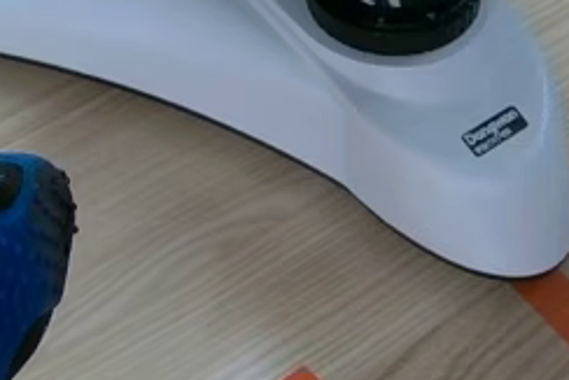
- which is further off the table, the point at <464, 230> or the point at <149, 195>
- the point at <464, 230>
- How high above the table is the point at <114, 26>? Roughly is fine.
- 48 millimeters
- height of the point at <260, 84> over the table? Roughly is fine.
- 51 millimeters
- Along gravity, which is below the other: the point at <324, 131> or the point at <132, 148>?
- the point at <132, 148>
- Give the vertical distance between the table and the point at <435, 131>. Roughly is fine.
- 59 millimeters
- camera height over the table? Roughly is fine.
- 304 millimeters
